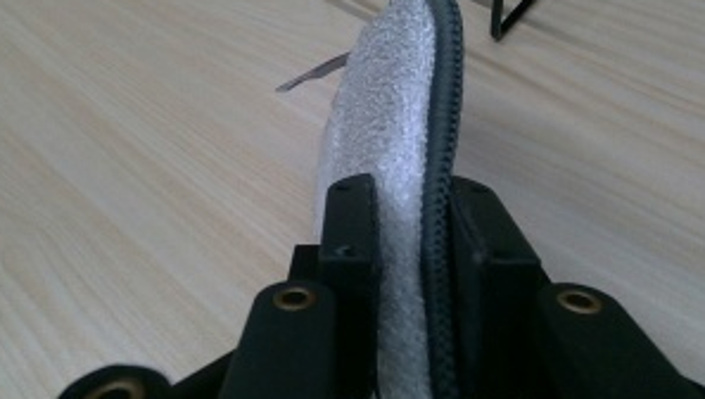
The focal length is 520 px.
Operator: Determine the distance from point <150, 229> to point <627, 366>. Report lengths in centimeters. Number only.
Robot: 18
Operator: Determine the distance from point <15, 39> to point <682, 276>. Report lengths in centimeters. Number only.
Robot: 32
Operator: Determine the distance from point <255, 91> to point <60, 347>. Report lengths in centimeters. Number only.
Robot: 12
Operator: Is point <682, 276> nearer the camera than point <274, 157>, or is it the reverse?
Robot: point <682, 276>
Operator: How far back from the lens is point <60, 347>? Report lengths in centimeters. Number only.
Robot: 18
